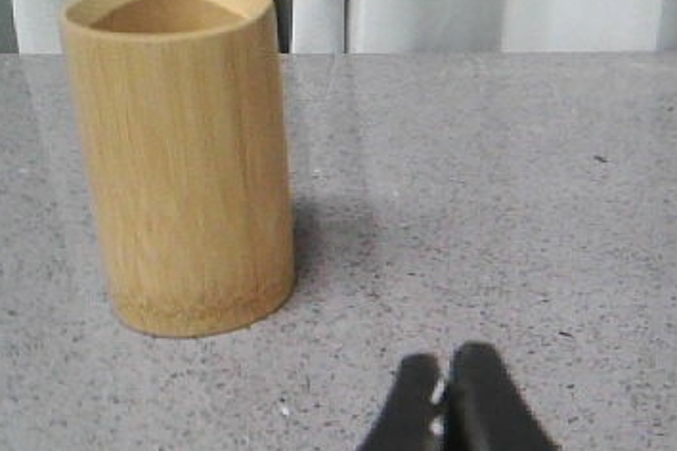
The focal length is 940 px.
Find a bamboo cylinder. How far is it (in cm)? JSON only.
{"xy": [171, 60], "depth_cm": 32.5}
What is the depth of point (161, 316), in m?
0.371
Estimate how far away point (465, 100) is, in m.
0.621
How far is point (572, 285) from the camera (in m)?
0.420
